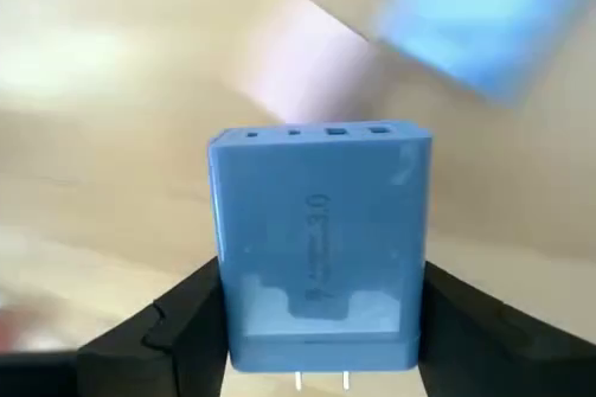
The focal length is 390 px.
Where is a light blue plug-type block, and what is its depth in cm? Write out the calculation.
Position in the image: (321, 184)
Edges: (219, 248), (423, 245)
Span in the image = √((423 - 219)² + (248 - 245)²) = 204 px
True span ≈ 4.3 cm
Depth = focal length × true span / span in the image = 390 × 4.3 / 204 = 8.2 cm
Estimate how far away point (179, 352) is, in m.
0.061
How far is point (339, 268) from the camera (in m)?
0.081
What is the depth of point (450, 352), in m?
0.076
